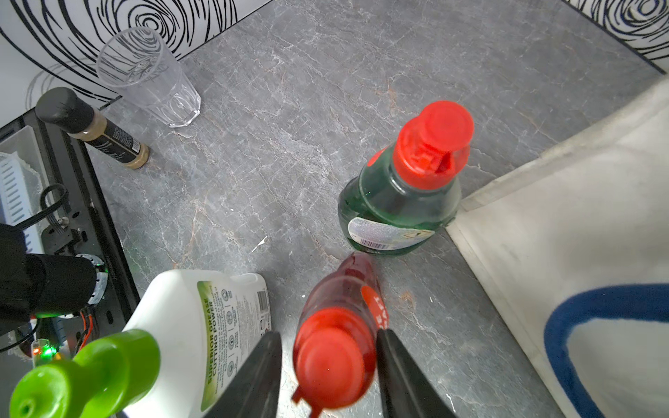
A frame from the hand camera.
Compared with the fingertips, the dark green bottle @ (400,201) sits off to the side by 37 millimetres to the right.
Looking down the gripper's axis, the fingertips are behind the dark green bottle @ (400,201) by 49 millimetres.
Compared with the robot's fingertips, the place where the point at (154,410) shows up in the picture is lower.
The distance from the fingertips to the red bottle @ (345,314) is 19 millimetres.
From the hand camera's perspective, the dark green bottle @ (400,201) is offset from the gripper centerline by 36 millimetres up.
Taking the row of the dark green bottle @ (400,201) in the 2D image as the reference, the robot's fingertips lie below it.
